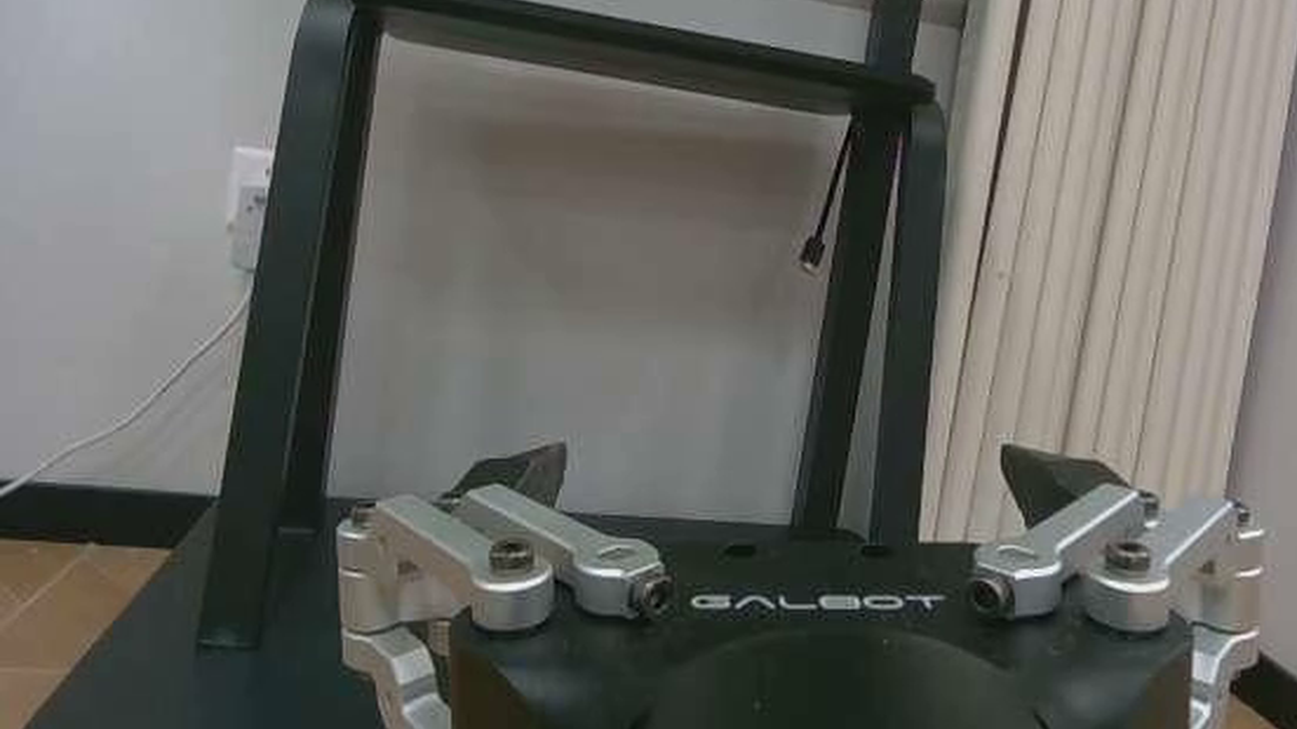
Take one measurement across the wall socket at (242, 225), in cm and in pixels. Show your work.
Physical span ≈ 12.3 cm
Edge pixels: (236, 267), (254, 148)
Span in pixels = √((254 − 236)² + (267 − 148)²) = 120 px
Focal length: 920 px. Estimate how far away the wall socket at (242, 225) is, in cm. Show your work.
Depth = focal length × physical span ÷ span in pixels = 920 × 12.3 ÷ 120 = 94.3 cm
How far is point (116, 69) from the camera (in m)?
0.91
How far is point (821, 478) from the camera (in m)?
0.98
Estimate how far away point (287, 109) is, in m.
0.69
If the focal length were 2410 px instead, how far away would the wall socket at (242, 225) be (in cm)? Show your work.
Depth = focal length × physical span ÷ span in pixels = 2410 × 12.3 ÷ 120 = 247.0 cm
